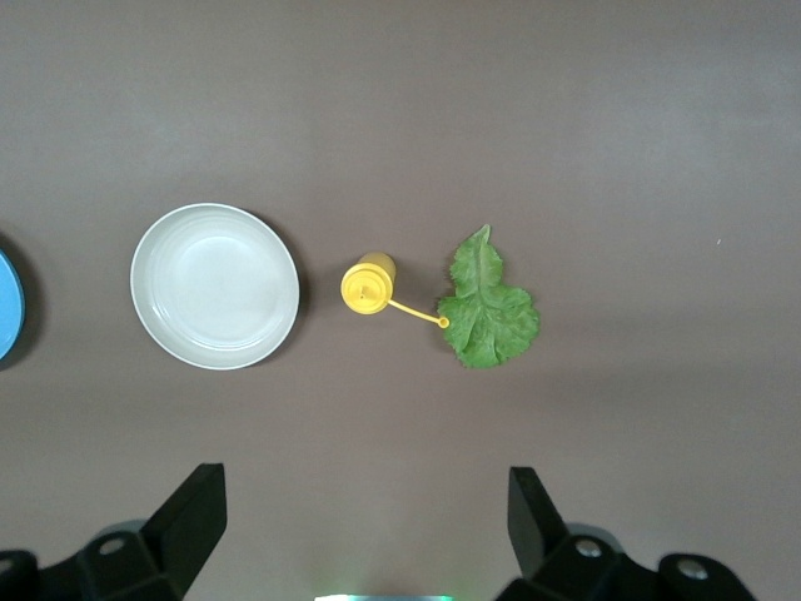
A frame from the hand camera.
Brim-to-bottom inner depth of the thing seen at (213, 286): 1.9 cm
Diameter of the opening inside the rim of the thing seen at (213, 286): 18.5 cm
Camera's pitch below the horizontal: 79 deg
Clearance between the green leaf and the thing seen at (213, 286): 16.5 cm
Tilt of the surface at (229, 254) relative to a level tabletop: 1 deg
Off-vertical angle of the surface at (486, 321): 86 deg
